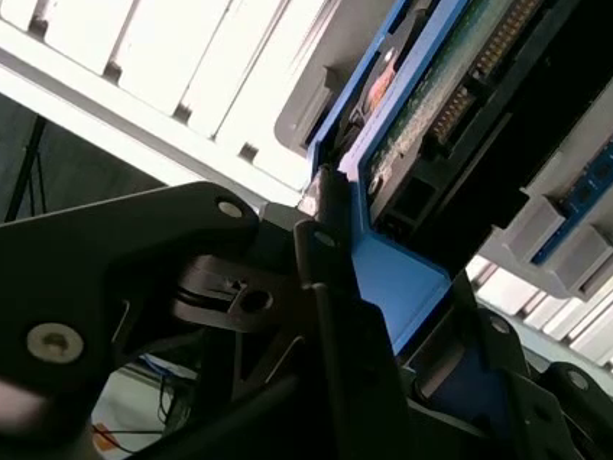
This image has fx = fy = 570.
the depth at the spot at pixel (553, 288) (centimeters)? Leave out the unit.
33.7
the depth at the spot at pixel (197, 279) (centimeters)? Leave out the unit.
10.4
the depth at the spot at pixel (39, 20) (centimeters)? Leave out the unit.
29.7
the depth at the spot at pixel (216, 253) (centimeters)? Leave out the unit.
10.3
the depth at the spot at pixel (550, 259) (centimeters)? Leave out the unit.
32.7
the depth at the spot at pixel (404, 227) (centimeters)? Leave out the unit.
12.9
